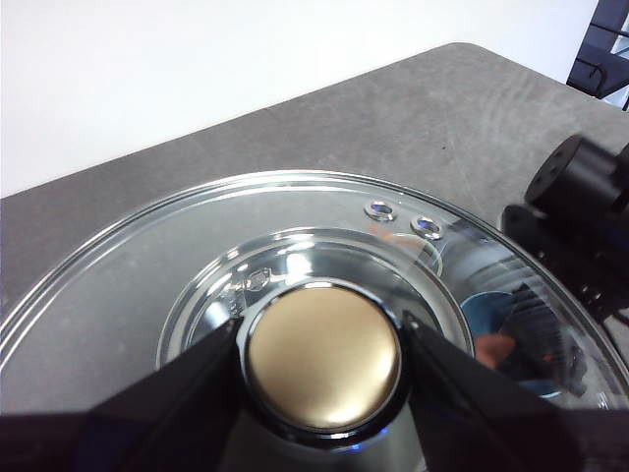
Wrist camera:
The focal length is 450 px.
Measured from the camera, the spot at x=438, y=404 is 9.6 centimeters away.
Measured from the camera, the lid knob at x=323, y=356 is 10.2 centimeters away.
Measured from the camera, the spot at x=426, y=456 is 10.5 centimeters away.
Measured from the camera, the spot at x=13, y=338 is 15.1 centimeters away.
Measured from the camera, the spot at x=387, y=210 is 19.7 centimeters away.
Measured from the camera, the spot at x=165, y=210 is 18.6 centimeters away.
